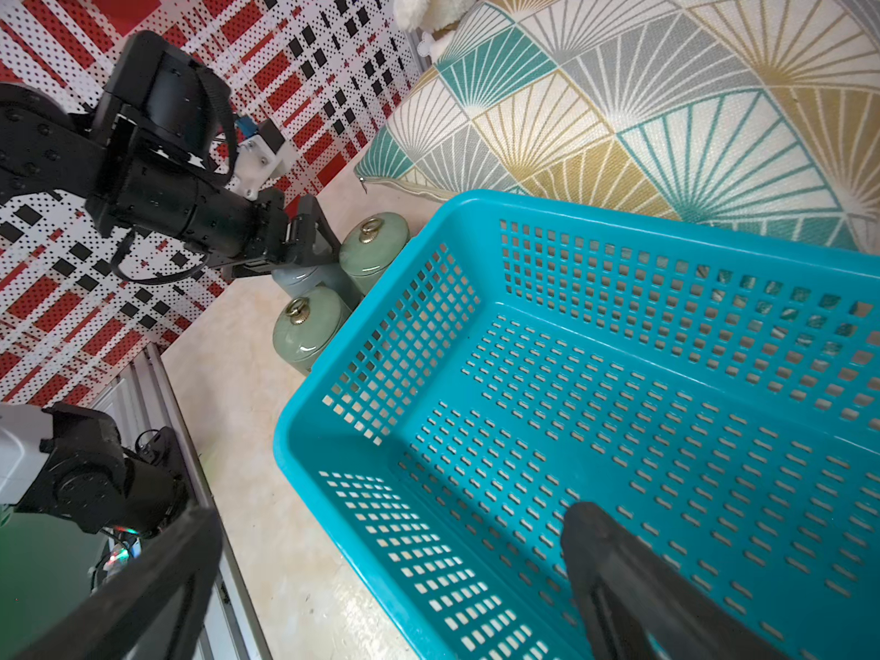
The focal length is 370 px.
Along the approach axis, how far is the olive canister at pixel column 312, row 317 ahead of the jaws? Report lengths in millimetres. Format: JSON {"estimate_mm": 255}
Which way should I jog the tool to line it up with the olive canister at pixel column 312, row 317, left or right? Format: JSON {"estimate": "left"}
